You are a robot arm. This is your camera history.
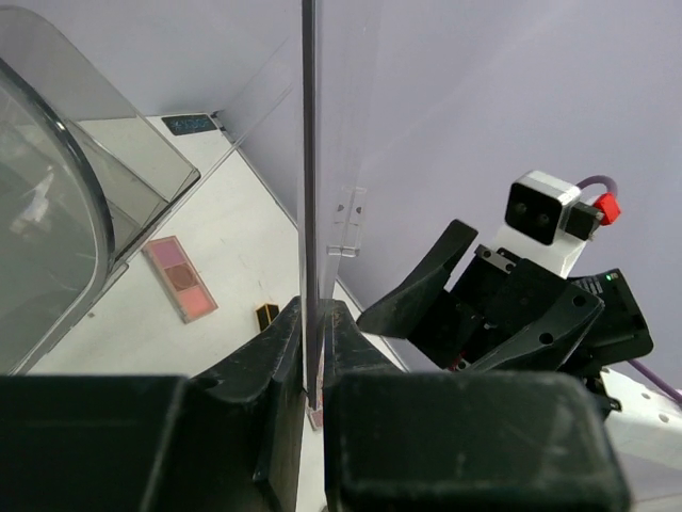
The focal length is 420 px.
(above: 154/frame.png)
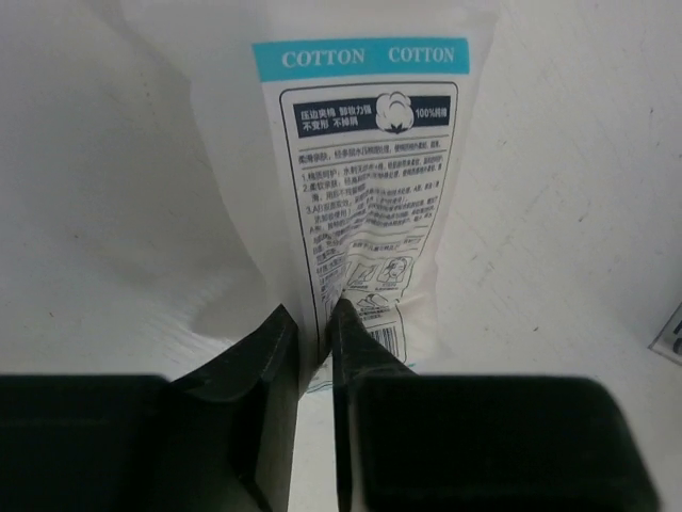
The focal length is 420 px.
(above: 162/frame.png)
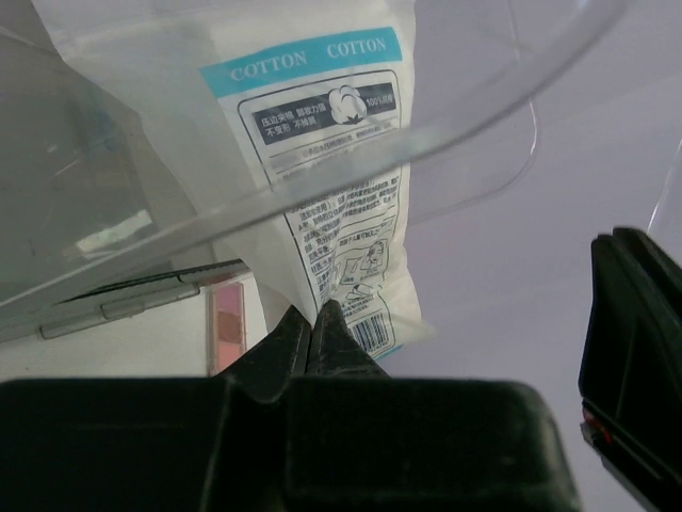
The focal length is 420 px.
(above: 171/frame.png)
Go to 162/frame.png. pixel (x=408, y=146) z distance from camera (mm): 131
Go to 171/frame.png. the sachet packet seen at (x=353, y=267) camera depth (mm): 147
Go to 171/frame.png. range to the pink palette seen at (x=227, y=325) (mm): 426
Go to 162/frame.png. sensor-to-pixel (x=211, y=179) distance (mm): 151
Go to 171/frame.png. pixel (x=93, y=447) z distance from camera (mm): 31
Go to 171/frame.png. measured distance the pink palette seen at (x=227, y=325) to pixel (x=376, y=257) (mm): 308
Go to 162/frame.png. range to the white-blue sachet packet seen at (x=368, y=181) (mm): 128
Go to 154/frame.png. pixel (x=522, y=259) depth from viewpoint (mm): 295
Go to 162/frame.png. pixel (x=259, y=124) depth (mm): 149
